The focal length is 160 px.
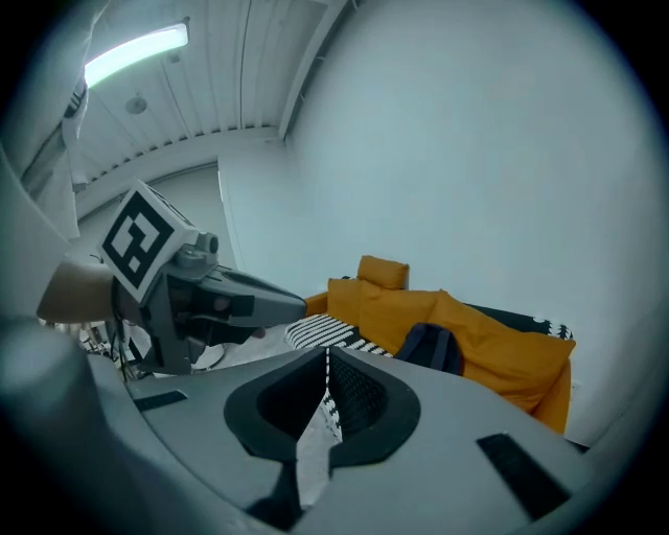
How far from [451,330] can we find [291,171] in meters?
2.308

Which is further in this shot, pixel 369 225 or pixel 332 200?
pixel 332 200

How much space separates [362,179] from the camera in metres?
0.931

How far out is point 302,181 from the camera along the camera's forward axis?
1.705 metres

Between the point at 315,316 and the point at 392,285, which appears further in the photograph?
the point at 315,316

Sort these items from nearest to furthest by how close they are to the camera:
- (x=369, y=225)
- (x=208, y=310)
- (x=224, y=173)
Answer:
1. (x=208, y=310)
2. (x=369, y=225)
3. (x=224, y=173)

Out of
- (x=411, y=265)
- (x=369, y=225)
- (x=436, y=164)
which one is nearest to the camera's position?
(x=436, y=164)

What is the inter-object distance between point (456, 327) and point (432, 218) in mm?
463

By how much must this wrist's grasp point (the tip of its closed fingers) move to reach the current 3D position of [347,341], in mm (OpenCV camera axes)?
(84, 393, 800)

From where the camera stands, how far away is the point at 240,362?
1.302 meters

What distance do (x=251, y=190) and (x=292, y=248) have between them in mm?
919

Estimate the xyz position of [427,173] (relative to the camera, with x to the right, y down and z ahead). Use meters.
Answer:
(0.406, -0.416, 0.577)

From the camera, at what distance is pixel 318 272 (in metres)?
1.880

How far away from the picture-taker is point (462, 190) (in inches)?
18.51

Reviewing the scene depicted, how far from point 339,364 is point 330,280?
125.8 centimetres

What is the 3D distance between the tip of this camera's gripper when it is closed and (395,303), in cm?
67.2

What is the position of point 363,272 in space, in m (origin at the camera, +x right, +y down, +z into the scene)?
(0.179, 0.026, 0.980)

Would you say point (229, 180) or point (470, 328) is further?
point (229, 180)

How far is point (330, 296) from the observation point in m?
1.278

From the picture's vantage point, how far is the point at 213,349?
1.347 meters

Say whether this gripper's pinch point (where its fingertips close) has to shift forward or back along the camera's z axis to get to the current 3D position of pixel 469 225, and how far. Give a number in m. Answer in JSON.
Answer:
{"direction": "forward", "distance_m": 0.379}

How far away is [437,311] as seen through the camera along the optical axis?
50.4 centimetres

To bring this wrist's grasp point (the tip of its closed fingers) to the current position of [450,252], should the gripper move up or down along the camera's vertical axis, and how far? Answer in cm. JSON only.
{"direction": "up", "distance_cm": 12.1}

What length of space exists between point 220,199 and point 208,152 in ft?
2.253

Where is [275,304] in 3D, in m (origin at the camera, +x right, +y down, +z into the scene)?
(-0.052, 0.032, 0.131)

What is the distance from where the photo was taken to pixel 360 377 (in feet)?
0.236

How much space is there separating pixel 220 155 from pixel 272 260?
63.64 inches
